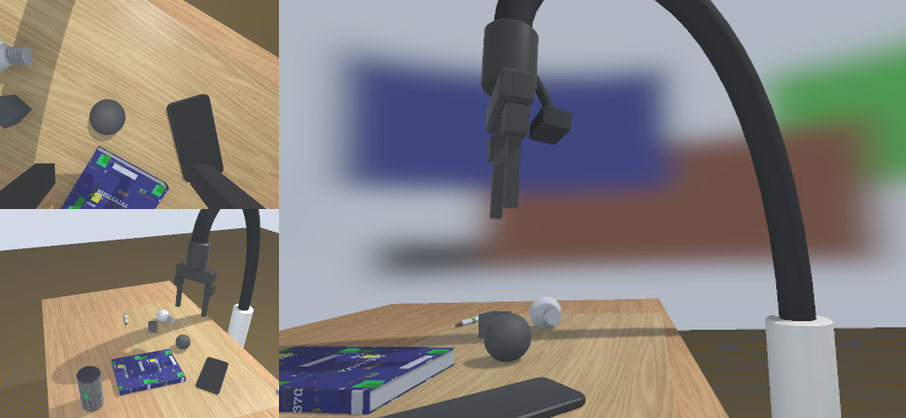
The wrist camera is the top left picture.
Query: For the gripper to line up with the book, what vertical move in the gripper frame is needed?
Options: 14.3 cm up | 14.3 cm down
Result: 14.3 cm down
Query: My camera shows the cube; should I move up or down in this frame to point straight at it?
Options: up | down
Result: up
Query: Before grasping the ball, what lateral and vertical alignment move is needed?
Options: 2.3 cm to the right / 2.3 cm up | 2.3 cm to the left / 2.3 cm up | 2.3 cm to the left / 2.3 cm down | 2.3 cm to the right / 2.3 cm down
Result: 2.3 cm to the left / 2.3 cm up
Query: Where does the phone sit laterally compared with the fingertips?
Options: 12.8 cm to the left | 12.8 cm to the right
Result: 12.8 cm to the right
